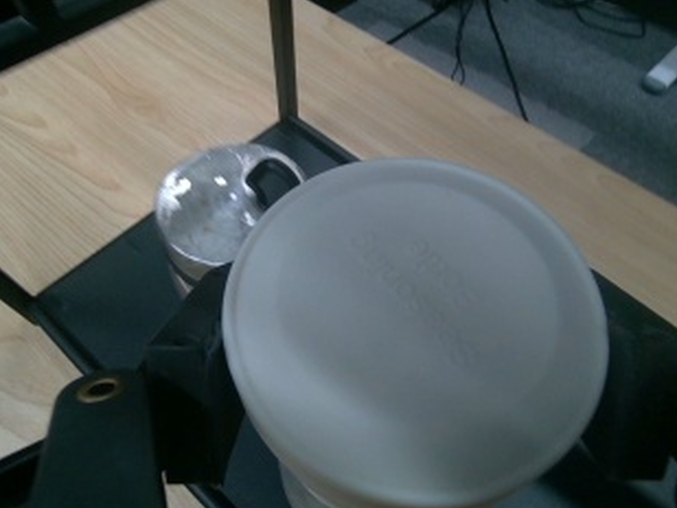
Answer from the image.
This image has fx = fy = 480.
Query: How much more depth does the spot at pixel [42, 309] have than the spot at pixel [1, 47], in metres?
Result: It's 0.107 meters deeper.
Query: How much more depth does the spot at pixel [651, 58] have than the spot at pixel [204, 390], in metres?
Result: It's 1.510 meters deeper.
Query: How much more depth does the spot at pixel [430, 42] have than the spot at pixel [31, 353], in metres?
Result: It's 1.330 meters deeper.
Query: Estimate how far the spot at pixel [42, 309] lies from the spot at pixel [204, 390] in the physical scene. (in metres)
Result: About 0.235 meters.
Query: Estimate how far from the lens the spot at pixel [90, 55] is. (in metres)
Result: Looks like 0.383 meters.
